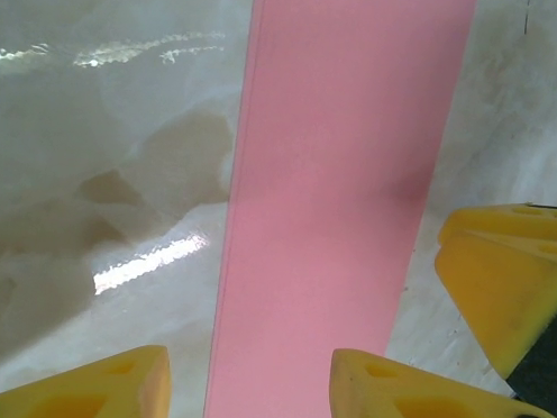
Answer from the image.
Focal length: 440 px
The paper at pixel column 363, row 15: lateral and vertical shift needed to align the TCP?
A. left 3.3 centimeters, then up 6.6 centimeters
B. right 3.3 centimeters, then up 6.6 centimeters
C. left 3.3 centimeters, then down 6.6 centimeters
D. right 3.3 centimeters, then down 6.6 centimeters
B
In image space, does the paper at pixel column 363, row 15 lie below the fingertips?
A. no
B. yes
A
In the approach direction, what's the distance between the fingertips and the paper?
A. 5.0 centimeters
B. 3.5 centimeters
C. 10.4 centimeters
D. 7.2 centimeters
D
